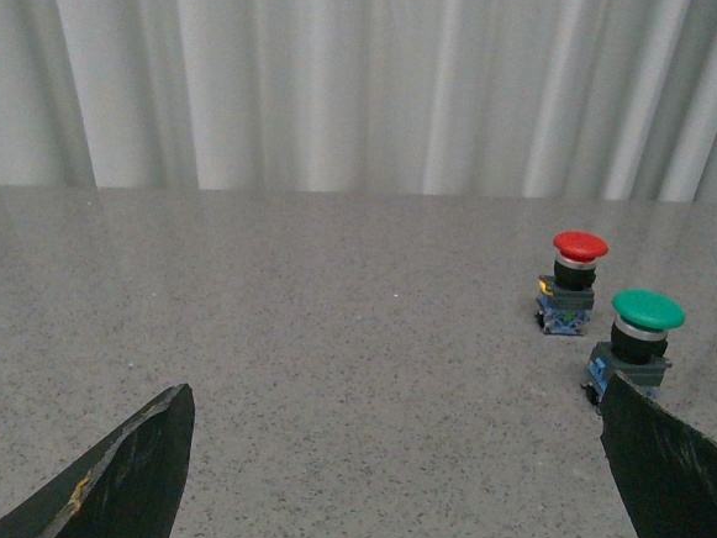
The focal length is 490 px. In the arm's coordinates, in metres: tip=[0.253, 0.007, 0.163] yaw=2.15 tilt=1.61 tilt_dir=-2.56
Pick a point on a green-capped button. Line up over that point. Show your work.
Green-capped button: at (649, 310)
Spot straight below the gripper: below the image
Error right in the image ~ 0.169 m
Error up in the image ~ 0.165 m
Image right, in the arm's axes = (cos(yaw), sin(yaw)) = (cos(2.15), sin(2.15)) = (-0.547, 0.837)
Image up, in the arm's axes = (-sin(yaw), cos(yaw)) = (-0.837, -0.547)
Move = error right * image right + error up * image up = 0.169 * (-0.547, 0.837) + 0.165 * (-0.837, -0.547) = (-0.231, 0.051) m
Goal = tip + move = (0.253, 0.007) + (-0.231, 0.051) = (0.022, 0.058) m
Distance to move = sqrt((-0.231)**2 + 0.051**2) = 0.237 m
Lined up already (within 0.02 m)? 0.237 >= 0.02, so no
